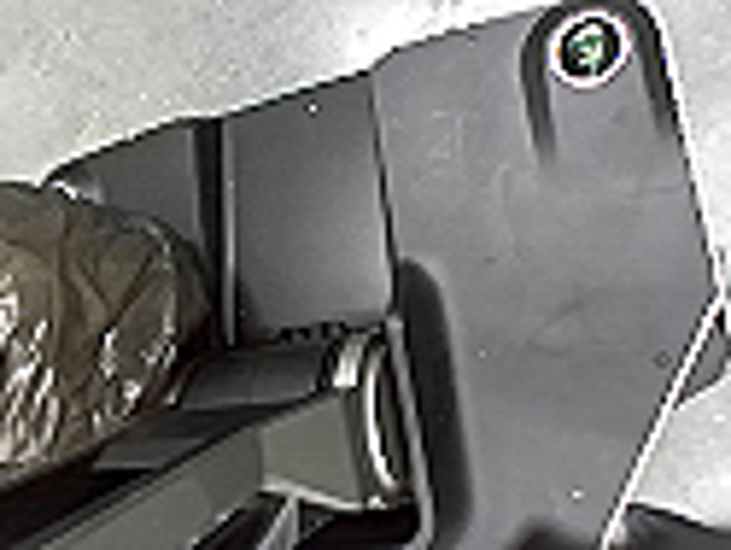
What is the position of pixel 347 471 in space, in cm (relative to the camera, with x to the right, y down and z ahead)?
(-1.1, 12.2, 32.9)

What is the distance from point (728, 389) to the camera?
596 mm

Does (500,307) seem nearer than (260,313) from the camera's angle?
Yes

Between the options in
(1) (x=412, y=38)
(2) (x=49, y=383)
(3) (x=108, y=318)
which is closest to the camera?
(2) (x=49, y=383)

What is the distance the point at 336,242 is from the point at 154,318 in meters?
0.171

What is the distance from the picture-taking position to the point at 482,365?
39.3 cm

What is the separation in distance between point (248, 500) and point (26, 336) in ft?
0.593

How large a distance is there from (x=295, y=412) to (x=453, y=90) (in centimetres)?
28.2

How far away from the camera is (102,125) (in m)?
0.912

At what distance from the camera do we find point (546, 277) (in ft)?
1.263

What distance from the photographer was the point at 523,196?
397 mm

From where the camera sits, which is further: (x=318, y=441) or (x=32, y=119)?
(x=32, y=119)

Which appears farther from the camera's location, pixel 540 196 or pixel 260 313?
pixel 260 313

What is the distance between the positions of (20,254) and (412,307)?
264 mm

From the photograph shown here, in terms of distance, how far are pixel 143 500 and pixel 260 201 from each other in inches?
14.20

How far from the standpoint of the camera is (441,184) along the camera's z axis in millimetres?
422

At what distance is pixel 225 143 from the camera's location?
1.854 ft

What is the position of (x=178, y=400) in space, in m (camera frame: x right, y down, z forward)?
(-0.135, 0.091, 0.388)

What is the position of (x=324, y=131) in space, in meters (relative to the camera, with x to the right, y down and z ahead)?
(-0.040, -0.142, 0.524)

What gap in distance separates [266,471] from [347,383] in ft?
0.282

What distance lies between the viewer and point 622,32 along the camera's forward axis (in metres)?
0.371

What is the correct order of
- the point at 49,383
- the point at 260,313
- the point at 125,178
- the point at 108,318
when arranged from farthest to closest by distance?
the point at 125,178, the point at 260,313, the point at 108,318, the point at 49,383

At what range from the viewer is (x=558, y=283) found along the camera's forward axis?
38.2cm
